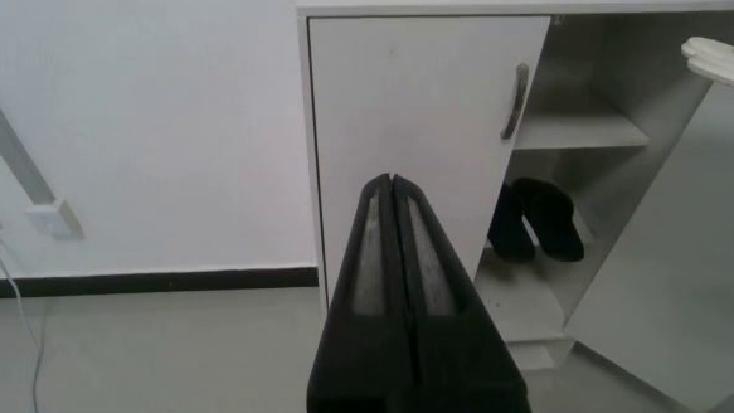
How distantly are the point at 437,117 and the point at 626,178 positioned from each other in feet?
1.25

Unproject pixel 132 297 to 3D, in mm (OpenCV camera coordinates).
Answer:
(-590, 230, 1017)

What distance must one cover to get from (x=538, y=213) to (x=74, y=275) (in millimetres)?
1057

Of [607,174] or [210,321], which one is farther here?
[210,321]

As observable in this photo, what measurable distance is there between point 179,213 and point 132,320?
32.4 centimetres

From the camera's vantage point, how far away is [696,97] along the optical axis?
51.3cm

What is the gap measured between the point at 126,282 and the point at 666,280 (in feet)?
3.65

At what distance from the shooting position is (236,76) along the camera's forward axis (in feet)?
2.24

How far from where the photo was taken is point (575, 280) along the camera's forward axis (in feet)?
2.59

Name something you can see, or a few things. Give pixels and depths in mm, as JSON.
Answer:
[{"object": "white shelf", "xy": [579, 130], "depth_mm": 600}]

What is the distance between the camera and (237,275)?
101.0 centimetres

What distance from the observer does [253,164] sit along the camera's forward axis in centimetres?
80.4

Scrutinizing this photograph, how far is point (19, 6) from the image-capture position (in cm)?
58.9

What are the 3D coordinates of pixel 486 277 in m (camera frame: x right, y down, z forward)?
(0.268, 0.159, 0.927)

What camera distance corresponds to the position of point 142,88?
2.249 ft

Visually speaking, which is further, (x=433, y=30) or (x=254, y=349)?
(x=254, y=349)

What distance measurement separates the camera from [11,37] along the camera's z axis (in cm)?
61.5

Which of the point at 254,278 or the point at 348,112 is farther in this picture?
the point at 254,278
